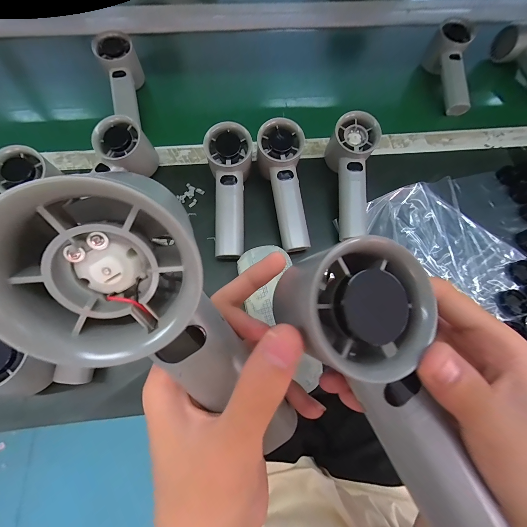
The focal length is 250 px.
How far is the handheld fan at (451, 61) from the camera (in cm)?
42.7
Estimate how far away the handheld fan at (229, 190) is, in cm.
31.0
